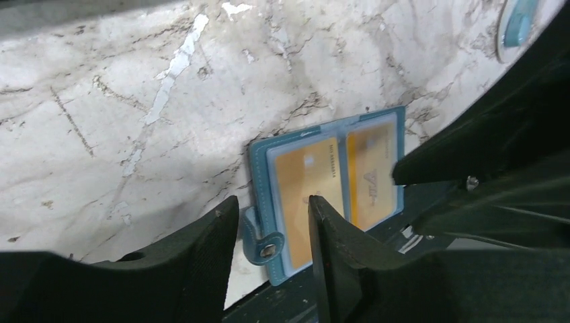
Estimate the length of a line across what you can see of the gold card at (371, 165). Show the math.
Actual size ≈ 8.6 cm
Edges: (371, 127), (372, 226)
Apparent size = √((372 - 371)² + (226 - 127)²) = 99 px
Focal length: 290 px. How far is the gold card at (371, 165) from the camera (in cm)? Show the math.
Depth = focal length × actual size / apparent size = 290 × 8.6 / 99 = 25.2 cm
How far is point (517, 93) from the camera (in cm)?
14.2
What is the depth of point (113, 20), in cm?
12.8
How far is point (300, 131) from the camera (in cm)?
19.3
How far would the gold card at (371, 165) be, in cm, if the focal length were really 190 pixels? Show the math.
Depth = focal length × actual size / apparent size = 190 × 8.6 / 99 = 16.5 cm
